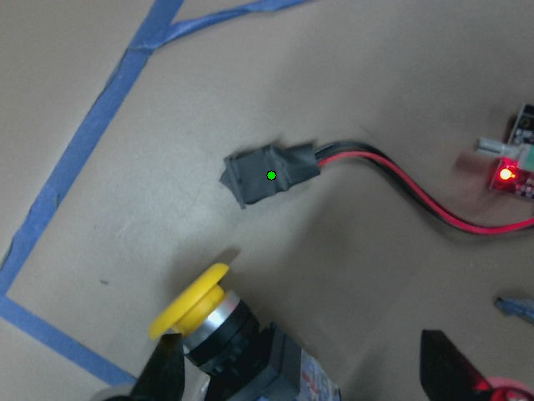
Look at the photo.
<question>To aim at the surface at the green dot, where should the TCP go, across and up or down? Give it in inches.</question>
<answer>0.5 to the left, then 2.7 up</answer>
